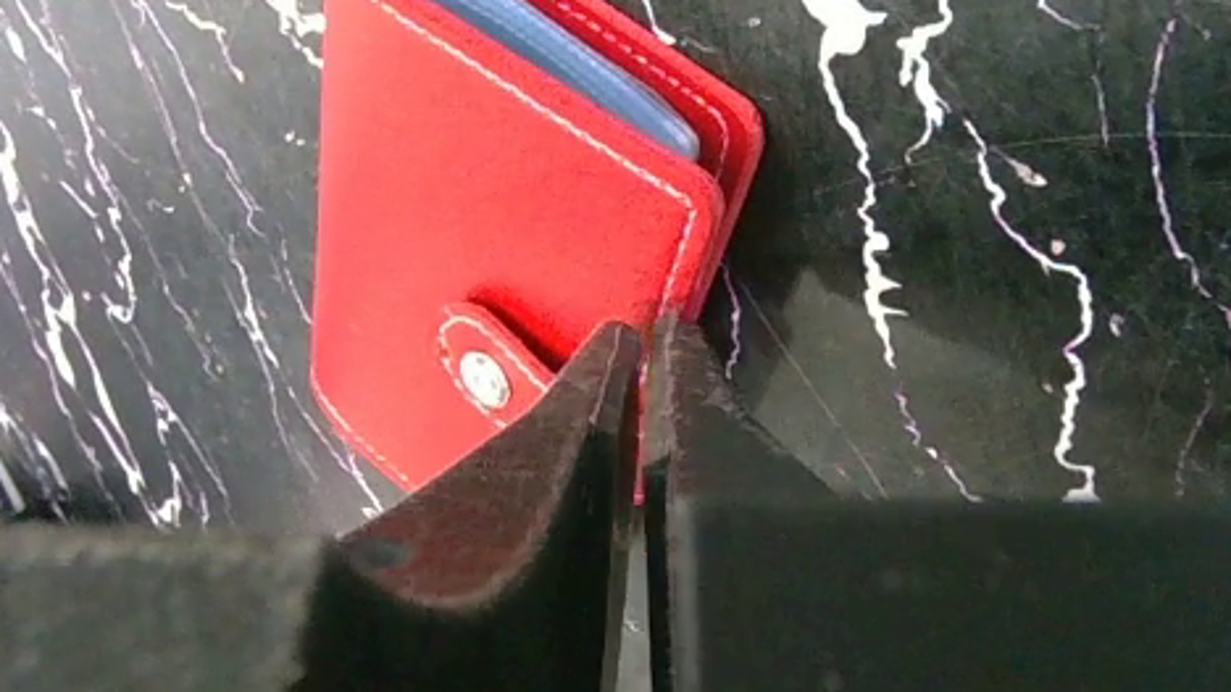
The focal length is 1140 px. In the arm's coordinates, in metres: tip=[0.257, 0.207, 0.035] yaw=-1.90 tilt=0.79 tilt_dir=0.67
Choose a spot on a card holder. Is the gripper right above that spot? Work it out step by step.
Card holder: pixel (522, 217)
Spot straight below the gripper: (743, 275)
Gap right in the picture ≈ -0.018 m
Gap up in the picture ≈ 0.014 m
Picture right, in the arm's axes = (cos(yaw), sin(yaw)) = (cos(-1.90), sin(-1.90)) = (-0.323, -0.946)
Picture up, in the arm's axes = (-sin(yaw), cos(yaw)) = (0.946, -0.323)
Move = gap right × picture right + gap up × picture up = -0.018 × (-0.323, -0.946) + 0.014 × (0.946, -0.323) = (0.019, 0.013) m
Target = tip + move = (0.257, 0.207) + (0.019, 0.013) = (0.276, 0.220) m
Distance to move = √(0.019² + 0.013²) = 0.023 m
Lined up (within 0.02 m)? 0.023 ≥ 0.02, so no
